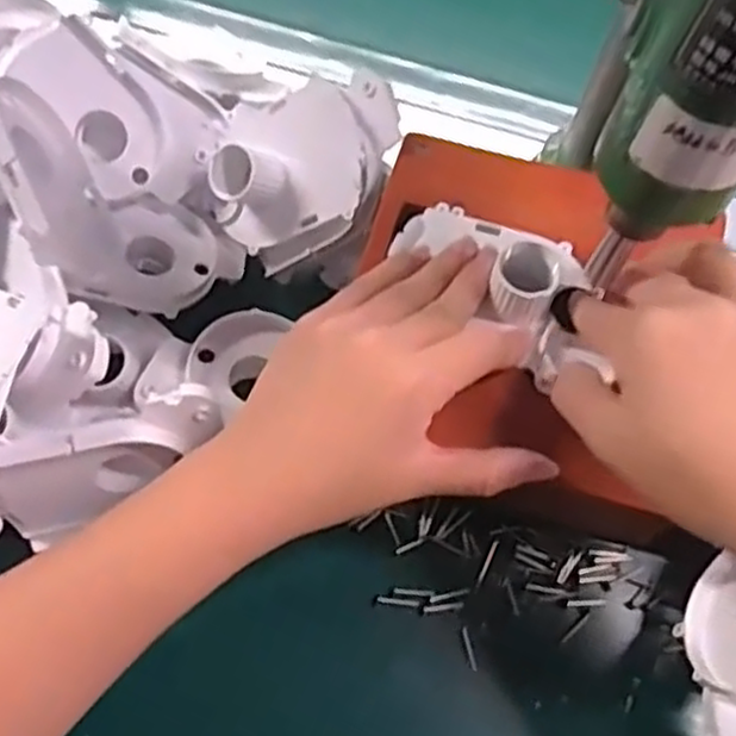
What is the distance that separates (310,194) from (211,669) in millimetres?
216

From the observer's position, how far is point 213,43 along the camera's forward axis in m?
0.484

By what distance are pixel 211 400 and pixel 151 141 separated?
0.462 feet

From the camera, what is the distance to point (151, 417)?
0.341m

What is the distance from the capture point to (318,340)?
31.2 cm

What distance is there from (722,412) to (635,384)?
0.030 m

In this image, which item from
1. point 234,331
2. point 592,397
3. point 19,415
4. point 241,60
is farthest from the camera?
point 241,60

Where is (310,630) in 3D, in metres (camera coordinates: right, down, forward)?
(-0.025, 0.115, 0.365)

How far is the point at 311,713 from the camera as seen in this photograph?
0.353 m

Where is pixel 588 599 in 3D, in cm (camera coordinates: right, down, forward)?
(9.9, 10.4, 37.9)

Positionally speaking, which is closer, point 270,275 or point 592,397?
point 592,397

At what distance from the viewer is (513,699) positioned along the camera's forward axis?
0.362m

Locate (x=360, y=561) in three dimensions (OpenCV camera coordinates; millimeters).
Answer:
(-4, 87, 379)

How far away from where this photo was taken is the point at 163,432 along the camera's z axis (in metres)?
0.346

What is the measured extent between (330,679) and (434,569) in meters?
0.066

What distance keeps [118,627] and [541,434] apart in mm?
175

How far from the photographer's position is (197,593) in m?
0.310

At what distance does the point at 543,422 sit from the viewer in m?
0.338

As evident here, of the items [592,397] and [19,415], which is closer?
[592,397]

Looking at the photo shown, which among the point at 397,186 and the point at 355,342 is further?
the point at 397,186

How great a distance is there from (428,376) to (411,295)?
0.055 m

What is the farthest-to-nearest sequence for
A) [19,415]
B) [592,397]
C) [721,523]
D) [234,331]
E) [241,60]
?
[241,60], [234,331], [19,415], [592,397], [721,523]

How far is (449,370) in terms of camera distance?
0.302 m
